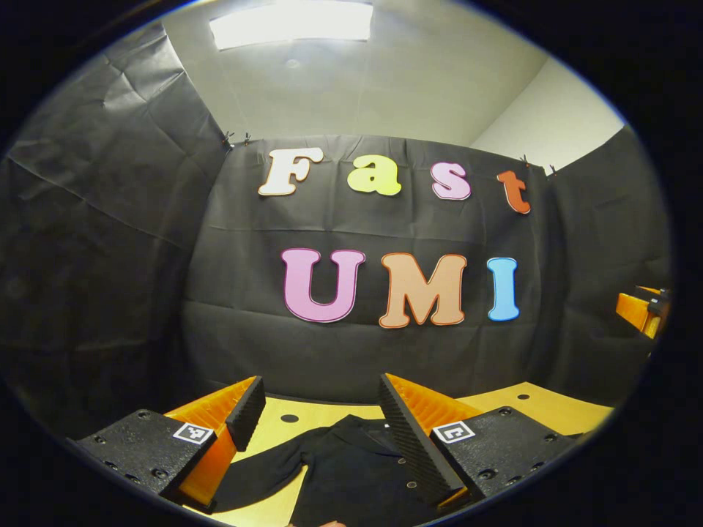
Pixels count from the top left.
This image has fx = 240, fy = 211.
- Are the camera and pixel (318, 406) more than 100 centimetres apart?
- No
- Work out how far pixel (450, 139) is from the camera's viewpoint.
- Pixel (450, 139) is at a depth of 219.0 centimetres.
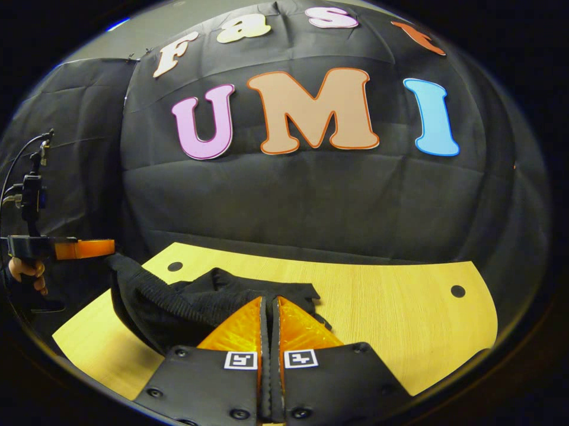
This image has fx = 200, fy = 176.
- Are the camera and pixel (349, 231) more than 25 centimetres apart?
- Yes
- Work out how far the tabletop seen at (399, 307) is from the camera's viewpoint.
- The tabletop seen at (399, 307) is at a depth of 30.1 centimetres.
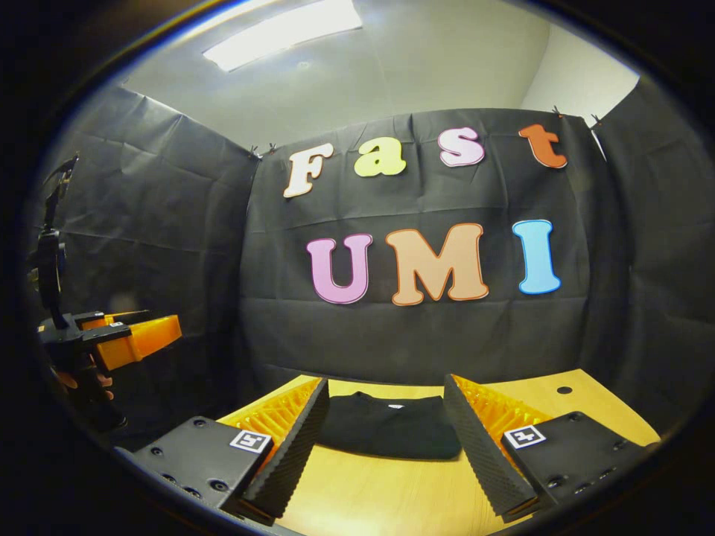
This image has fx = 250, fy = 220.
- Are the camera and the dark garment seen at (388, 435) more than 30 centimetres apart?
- Yes
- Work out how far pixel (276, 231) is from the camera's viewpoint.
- Pixel (276, 231) is at a depth of 113.8 centimetres.
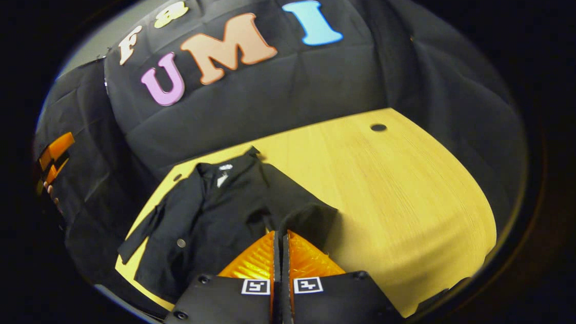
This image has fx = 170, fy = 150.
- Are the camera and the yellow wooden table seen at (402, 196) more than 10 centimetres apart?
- Yes
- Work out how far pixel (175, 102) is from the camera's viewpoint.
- Pixel (175, 102) is at a depth of 66.6 centimetres.
